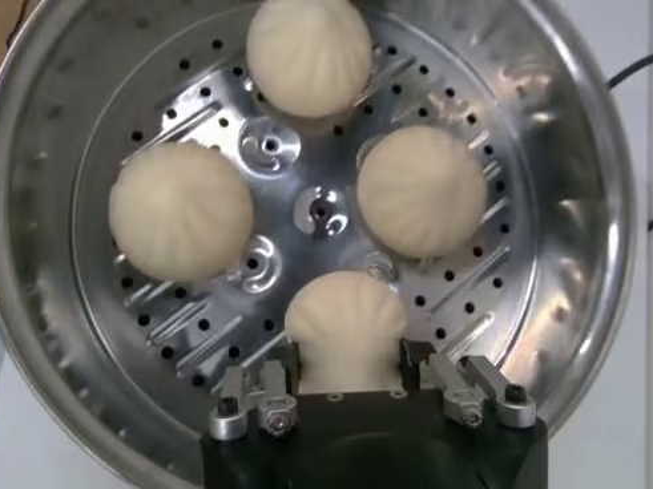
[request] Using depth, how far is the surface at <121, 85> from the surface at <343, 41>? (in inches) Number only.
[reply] 5.2
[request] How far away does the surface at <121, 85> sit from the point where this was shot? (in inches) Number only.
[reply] 10.1
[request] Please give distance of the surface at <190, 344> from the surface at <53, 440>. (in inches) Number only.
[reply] 8.6
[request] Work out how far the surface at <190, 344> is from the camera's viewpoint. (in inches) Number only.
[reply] 9.6
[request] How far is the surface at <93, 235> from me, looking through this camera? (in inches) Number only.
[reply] 9.7
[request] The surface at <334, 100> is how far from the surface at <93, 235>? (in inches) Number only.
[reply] 6.1
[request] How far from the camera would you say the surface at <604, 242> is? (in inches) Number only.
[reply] 8.0
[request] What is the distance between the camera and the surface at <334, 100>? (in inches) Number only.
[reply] 9.6
